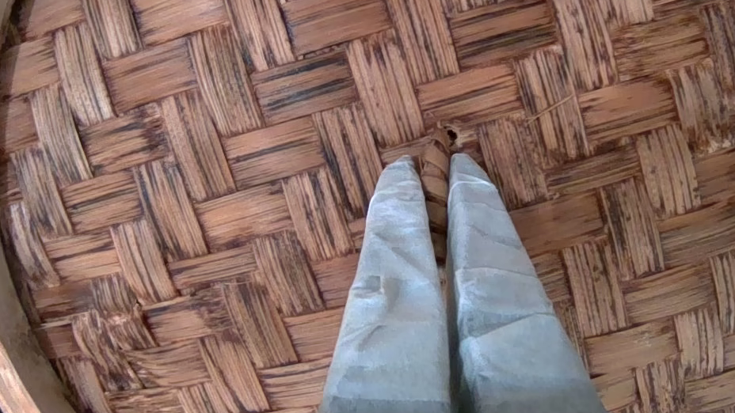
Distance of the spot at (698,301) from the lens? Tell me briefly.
Estimated at 0.145 m.

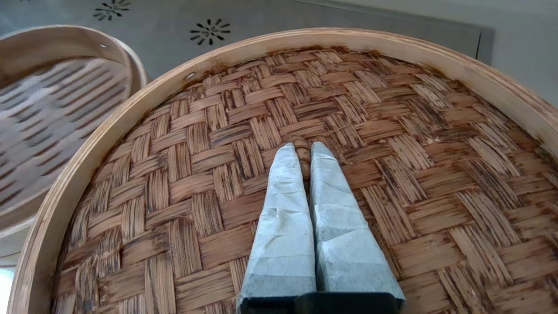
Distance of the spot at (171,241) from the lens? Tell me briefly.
Estimated at 0.144 m.

